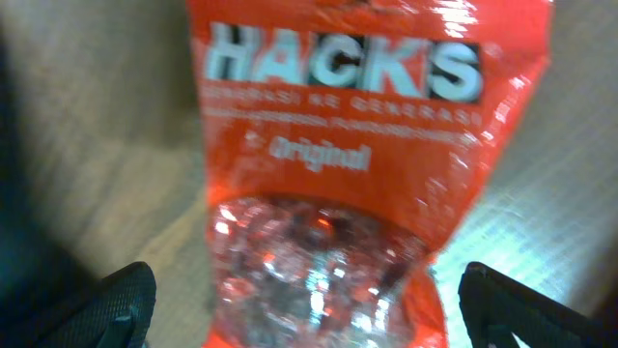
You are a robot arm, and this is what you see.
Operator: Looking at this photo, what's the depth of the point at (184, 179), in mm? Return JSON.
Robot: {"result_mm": 142}
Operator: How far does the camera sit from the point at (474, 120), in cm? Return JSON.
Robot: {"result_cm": 9}
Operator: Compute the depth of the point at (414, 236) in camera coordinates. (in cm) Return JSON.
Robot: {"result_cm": 10}
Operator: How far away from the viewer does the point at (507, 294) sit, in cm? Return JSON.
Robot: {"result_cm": 7}
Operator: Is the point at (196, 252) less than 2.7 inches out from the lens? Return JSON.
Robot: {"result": false}
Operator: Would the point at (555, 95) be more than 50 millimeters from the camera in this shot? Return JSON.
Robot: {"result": true}
